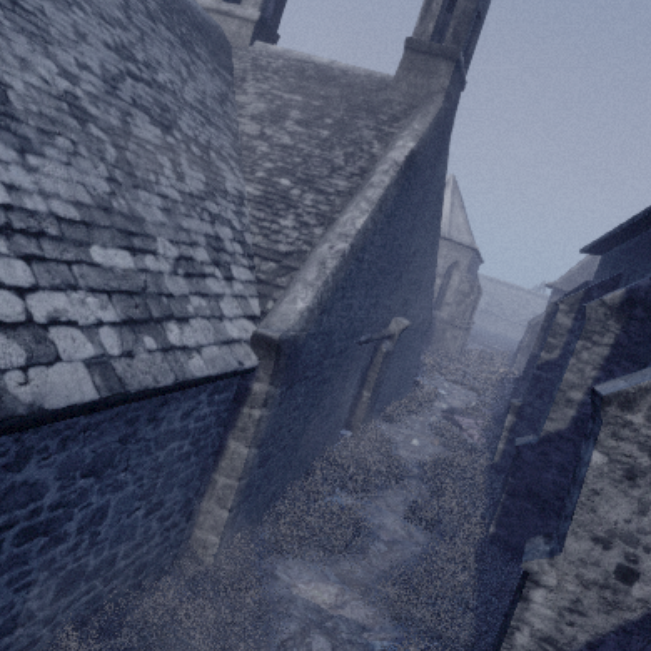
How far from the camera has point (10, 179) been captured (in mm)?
4713

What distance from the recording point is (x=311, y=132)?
11.0 metres

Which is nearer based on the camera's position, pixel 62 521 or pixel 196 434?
pixel 62 521

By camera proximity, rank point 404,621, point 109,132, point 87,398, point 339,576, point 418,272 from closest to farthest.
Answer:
point 87,398 → point 109,132 → point 404,621 → point 339,576 → point 418,272

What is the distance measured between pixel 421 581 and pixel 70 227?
21.6ft

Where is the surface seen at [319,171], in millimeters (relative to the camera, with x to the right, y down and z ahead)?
(-65, -2946, 10071)

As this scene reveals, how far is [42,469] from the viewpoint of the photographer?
442 centimetres

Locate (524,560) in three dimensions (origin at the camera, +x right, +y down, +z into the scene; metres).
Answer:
(2.05, 2.38, 5.35)

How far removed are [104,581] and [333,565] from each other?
353cm

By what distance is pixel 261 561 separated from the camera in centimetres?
793

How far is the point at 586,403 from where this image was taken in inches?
351

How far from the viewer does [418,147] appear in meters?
10.6

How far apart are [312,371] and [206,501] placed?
7.80 ft

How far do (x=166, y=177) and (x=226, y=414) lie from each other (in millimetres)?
3128

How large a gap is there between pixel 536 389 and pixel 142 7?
11750 mm

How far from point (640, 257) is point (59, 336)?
37.0 ft

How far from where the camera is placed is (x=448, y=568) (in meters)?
8.27

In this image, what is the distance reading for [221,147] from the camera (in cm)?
956

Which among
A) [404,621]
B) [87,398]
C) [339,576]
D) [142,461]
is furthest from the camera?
[339,576]

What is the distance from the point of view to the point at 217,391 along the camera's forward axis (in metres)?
6.60

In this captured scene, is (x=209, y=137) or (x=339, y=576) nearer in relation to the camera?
(x=339, y=576)

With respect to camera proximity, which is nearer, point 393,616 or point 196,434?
point 196,434

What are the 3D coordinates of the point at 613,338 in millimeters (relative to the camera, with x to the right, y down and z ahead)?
(5045, 213, 8735)
